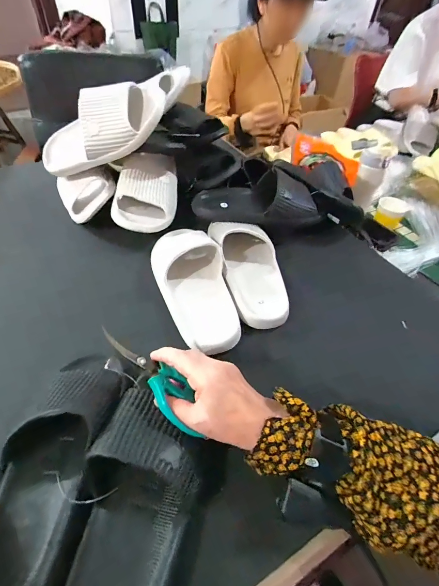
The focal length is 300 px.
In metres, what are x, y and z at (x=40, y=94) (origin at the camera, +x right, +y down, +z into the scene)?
(-0.697, -0.771, 1.178)

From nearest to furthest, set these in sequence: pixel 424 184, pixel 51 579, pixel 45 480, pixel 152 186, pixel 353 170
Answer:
pixel 51 579 → pixel 45 480 → pixel 152 186 → pixel 353 170 → pixel 424 184

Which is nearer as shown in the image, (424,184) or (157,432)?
(157,432)

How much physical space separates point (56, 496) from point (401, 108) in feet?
7.26

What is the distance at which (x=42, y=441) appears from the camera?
317mm

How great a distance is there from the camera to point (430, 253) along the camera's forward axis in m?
0.78

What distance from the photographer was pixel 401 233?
0.87m

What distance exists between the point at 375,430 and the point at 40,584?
0.32 metres

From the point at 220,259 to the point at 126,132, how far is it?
9.85 inches

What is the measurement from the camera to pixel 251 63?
1137 millimetres

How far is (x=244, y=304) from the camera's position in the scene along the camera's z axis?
1.535 ft

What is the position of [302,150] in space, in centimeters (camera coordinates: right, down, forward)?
(19.7, -33.7, 71.6)

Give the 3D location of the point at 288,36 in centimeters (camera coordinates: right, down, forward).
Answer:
(24.8, -92.1, 109.1)

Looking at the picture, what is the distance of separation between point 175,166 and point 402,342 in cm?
59.9

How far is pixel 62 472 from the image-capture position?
0.30 m

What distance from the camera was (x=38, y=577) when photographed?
0.806ft

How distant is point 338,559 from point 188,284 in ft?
1.74

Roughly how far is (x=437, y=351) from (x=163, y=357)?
0.51m

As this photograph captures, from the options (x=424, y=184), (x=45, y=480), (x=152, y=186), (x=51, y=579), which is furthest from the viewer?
(x=424, y=184)

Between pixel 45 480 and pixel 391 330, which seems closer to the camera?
pixel 45 480

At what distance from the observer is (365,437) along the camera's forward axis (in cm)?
28.7

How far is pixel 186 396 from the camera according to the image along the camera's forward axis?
1.056ft

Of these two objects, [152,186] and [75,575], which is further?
[152,186]
